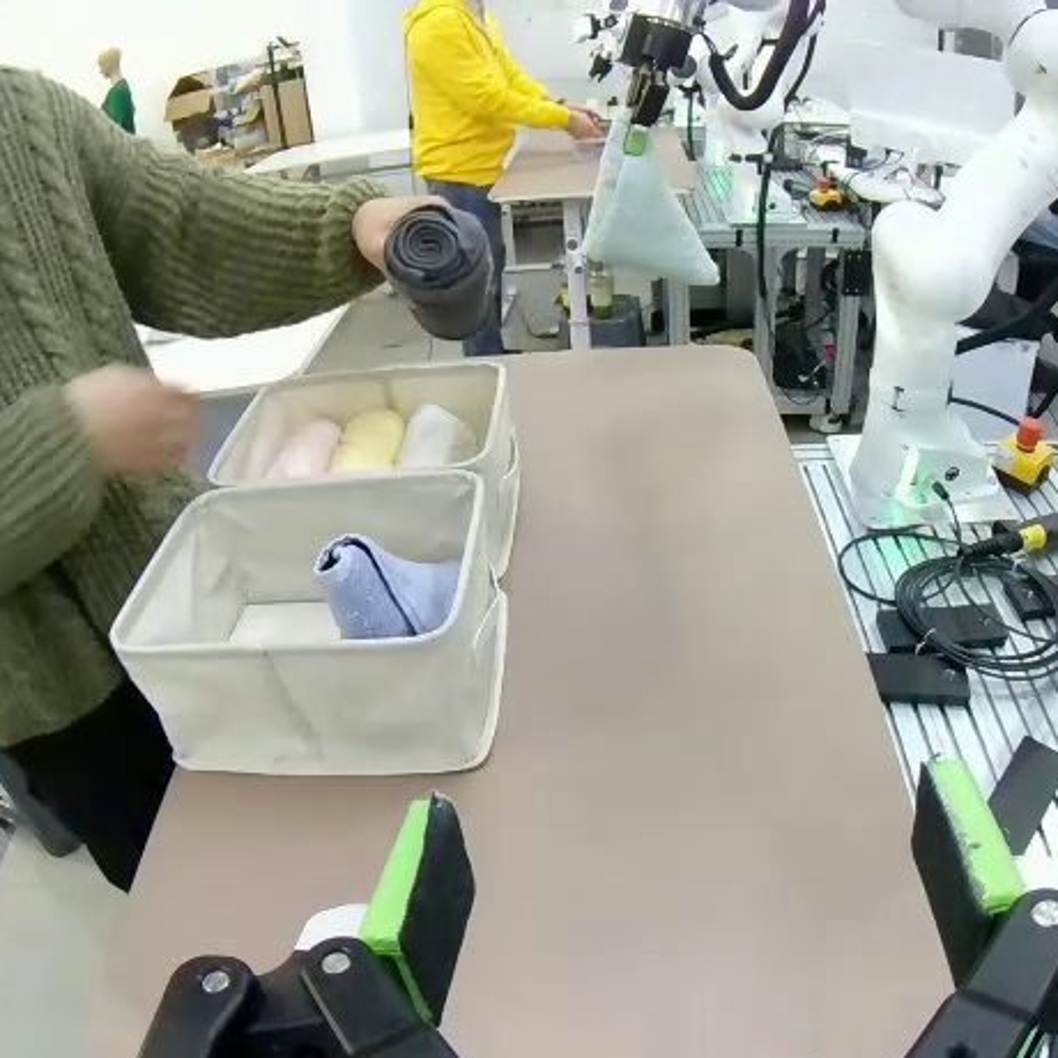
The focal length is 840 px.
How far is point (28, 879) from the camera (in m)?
1.437
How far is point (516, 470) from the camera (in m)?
0.888
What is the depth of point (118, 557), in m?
0.693
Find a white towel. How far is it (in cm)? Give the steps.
Position in the image: (438, 428)
Edges: (405, 435), (472, 435)
Apparent size = 472 - 405 = 67 px
Actual size ≈ 7.7 cm
Depth = focal length · actual size / apparent size = 840 · 7.7 / 67 = 96.5 cm
